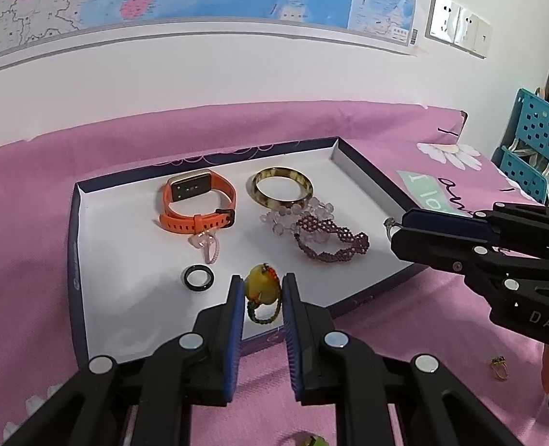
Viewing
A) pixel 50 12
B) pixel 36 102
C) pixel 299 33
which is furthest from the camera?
pixel 299 33

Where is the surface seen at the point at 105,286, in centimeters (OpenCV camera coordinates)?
(-12.6, 4.9, 19.4)

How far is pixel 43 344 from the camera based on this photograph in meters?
0.149

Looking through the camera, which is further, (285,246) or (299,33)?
(299,33)

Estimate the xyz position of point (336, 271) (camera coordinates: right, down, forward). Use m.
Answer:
(0.051, 0.040, 0.239)

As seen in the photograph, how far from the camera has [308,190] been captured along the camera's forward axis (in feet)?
0.997

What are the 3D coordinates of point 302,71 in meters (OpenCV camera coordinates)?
(0.040, -0.207, 0.371)

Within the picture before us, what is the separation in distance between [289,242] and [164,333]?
128 millimetres

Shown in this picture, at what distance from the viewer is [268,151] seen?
12.43 inches

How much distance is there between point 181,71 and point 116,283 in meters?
0.249

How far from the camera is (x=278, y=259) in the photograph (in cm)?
24.1

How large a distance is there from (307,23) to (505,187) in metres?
0.411

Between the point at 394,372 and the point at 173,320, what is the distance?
15.5 cm

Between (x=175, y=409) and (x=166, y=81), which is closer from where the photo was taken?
(x=175, y=409)

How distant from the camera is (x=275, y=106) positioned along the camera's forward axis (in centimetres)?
38.0

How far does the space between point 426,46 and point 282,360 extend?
542mm

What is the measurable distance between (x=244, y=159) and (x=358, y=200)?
12.9 centimetres

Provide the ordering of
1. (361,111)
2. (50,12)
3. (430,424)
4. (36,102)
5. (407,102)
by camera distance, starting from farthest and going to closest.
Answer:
1. (407,102)
2. (361,111)
3. (36,102)
4. (50,12)
5. (430,424)

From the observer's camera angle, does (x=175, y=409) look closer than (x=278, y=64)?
Yes

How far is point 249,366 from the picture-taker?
17.4cm

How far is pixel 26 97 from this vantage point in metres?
0.231

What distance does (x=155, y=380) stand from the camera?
0.210ft

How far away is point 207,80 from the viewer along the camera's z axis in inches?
12.90
